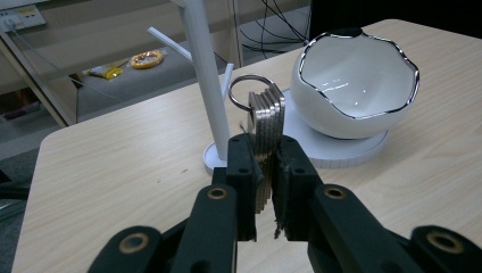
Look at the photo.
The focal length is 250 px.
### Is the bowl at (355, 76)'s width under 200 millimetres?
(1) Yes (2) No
1

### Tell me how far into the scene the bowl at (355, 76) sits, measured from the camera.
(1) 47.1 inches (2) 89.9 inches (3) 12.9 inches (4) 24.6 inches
3

